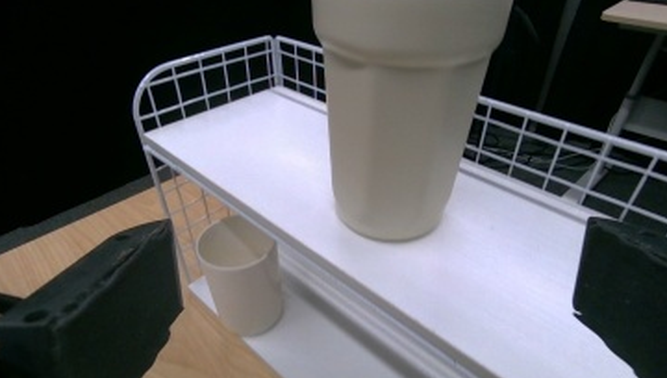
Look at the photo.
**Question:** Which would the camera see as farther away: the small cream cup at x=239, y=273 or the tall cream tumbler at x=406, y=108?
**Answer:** The small cream cup.

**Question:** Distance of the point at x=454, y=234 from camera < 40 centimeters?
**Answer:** Yes.

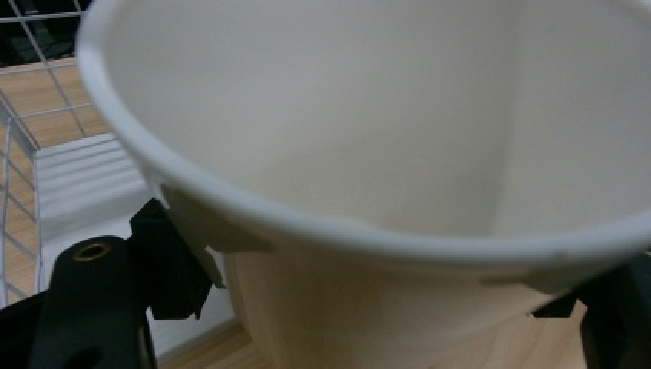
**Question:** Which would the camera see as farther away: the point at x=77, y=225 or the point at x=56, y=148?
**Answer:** The point at x=56, y=148.

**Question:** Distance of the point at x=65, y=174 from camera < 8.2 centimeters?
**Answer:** No.

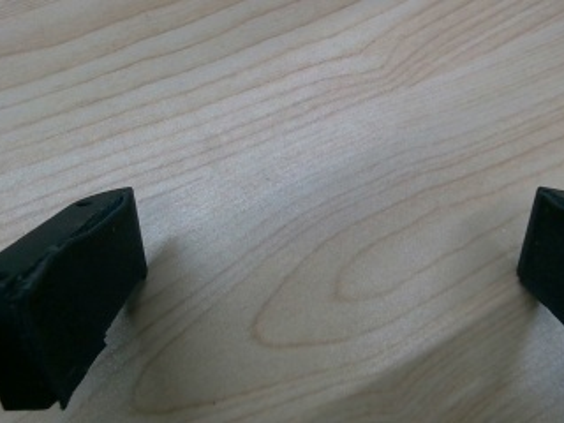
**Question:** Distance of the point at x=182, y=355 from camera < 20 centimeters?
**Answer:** Yes.

